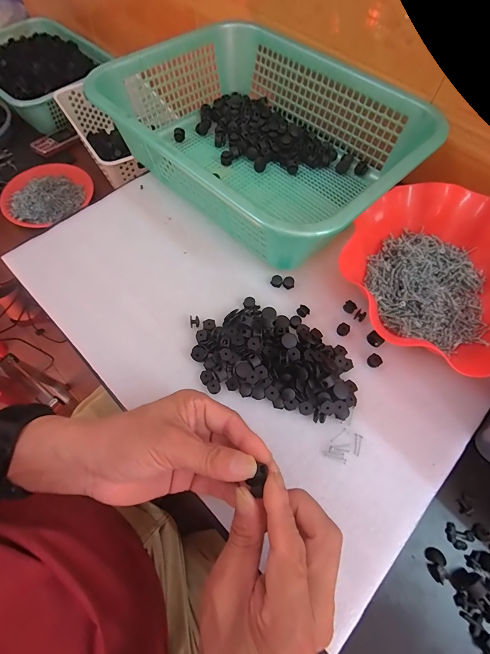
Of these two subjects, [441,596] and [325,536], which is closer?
[325,536]

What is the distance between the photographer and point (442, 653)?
0.795 feet

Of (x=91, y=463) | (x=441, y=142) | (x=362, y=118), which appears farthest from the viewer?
(x=362, y=118)

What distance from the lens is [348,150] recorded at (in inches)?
18.52

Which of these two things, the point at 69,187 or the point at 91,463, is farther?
the point at 69,187

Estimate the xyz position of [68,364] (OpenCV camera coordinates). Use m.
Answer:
(-0.628, 0.134, 1.108)

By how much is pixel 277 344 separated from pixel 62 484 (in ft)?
0.722

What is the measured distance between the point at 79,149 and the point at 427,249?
33.53 inches

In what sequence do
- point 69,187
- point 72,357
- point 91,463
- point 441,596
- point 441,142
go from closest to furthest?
1. point 91,463
2. point 441,596
3. point 441,142
4. point 69,187
5. point 72,357

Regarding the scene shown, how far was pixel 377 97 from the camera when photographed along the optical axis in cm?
41.4

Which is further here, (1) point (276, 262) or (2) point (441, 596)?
(1) point (276, 262)

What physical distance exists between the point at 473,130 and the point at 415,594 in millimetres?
493

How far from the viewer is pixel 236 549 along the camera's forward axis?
7.88 inches

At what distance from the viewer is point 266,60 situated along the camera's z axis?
48.8 centimetres

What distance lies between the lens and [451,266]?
0.367 m

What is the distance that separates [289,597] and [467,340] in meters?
0.301

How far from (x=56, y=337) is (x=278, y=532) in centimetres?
118.2

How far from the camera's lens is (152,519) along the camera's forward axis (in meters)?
0.385

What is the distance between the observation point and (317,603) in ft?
0.581

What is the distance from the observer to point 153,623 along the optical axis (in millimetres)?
298

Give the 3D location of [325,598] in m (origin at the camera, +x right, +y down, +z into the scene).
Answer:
(0.046, 0.156, 0.179)

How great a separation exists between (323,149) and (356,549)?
1.642ft

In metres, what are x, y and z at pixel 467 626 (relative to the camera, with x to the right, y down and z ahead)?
(0.180, 0.242, 0.252)
